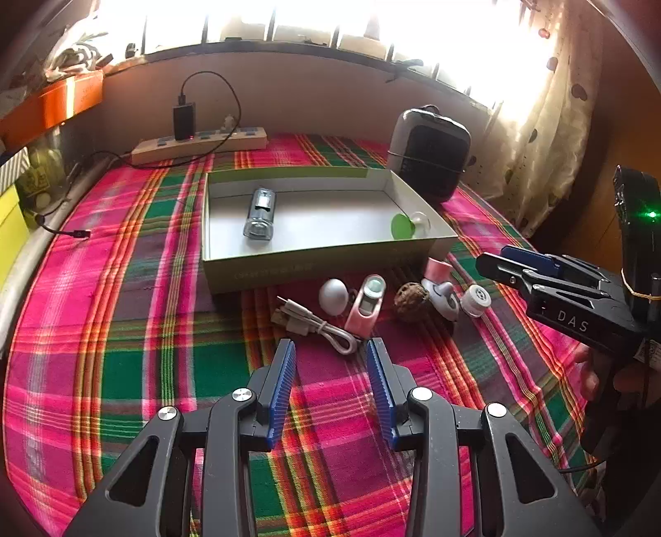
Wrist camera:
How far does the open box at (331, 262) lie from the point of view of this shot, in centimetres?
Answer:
20.0 cm
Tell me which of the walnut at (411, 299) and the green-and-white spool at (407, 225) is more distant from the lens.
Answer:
the green-and-white spool
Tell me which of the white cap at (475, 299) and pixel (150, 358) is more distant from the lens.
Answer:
the white cap at (475, 299)
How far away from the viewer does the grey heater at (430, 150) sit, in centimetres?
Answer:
29.9 cm
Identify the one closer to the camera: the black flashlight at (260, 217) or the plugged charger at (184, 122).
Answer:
the black flashlight
